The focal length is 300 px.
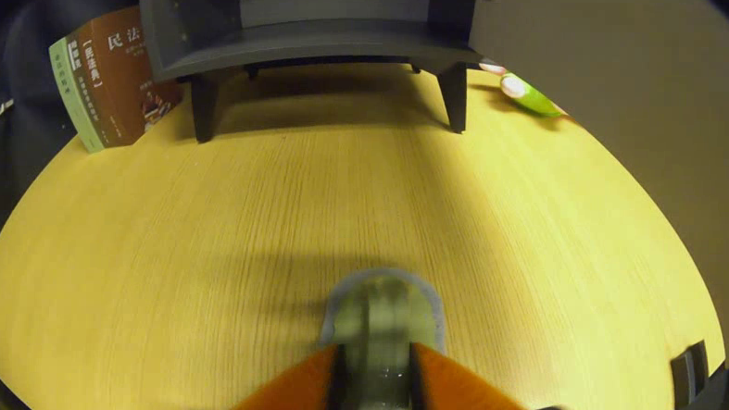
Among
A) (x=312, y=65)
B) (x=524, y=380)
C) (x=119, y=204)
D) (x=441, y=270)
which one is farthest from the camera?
(x=312, y=65)

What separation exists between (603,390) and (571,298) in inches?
3.58

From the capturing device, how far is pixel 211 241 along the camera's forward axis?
228mm

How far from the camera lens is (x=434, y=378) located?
0.10 metres

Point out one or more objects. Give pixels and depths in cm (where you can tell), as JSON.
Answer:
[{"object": "wooden table", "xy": [192, 236], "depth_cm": 23.2}, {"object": "dark clip", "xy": [689, 373]}]

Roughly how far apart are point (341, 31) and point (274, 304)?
34.0 centimetres

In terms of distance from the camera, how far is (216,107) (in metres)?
0.40

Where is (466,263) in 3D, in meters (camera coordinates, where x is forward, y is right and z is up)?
(0.207, 0.074, -0.048)

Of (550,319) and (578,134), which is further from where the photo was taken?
(578,134)

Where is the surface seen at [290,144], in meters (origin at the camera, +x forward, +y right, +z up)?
(0.317, -0.080, 0.076)

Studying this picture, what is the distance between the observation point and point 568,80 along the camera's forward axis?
140 millimetres

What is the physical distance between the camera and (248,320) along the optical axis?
0.18 m

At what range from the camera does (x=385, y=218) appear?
0.24m

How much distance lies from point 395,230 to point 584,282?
0.16 meters

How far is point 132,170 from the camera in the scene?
31.0 cm

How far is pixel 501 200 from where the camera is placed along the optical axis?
0.829ft

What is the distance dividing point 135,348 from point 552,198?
1.297 feet

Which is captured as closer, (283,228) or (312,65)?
(283,228)
